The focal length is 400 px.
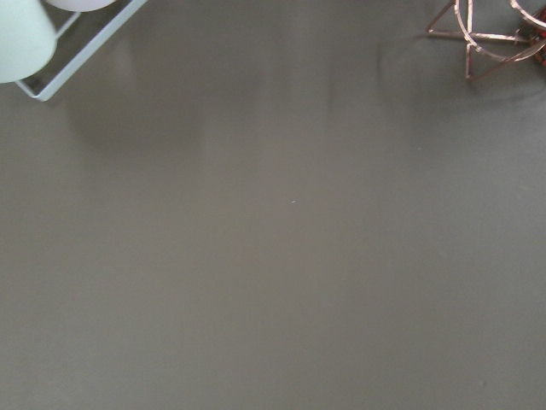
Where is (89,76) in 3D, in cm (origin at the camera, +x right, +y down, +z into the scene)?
(-15.5, -11.0, 33.4)

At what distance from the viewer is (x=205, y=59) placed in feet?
1.136

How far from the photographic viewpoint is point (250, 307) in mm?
346

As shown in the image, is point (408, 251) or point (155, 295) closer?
point (155, 295)

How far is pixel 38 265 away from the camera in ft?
1.070

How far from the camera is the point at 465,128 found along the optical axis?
1.232 ft

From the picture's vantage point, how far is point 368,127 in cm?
36.3

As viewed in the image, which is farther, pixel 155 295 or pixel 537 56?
pixel 537 56

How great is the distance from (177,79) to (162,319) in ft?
0.675

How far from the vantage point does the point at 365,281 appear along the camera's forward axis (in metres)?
0.359

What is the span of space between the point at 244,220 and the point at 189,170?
0.064 m

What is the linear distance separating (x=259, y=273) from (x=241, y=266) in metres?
0.018

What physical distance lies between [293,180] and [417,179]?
0.116 meters

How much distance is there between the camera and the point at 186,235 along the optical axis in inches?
13.41

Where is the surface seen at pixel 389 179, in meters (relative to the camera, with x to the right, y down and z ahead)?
(0.106, -0.025, 0.364)

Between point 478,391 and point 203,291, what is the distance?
0.896 ft

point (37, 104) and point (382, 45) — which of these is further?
point (382, 45)

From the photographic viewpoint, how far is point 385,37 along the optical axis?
1.206 feet

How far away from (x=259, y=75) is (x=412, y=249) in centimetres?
21.0

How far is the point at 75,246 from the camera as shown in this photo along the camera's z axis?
33.0cm

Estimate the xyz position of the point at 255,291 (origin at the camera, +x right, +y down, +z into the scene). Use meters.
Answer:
(-0.016, 0.074, 0.346)
